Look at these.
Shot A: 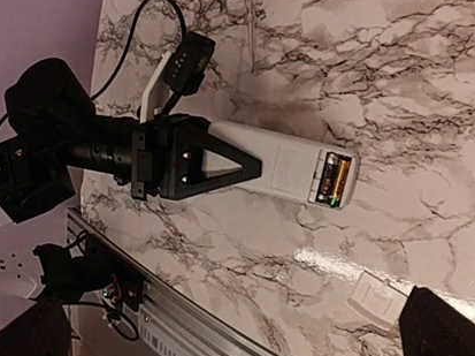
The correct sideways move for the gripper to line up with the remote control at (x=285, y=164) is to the right.
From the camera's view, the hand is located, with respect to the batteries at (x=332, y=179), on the left.
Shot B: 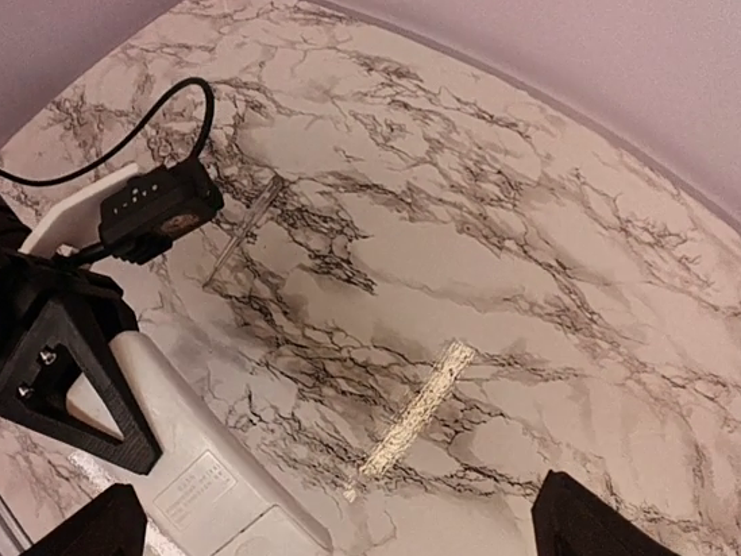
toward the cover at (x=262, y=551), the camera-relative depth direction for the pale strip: closer
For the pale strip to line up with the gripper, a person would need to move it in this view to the left.
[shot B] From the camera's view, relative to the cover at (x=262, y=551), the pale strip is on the right.
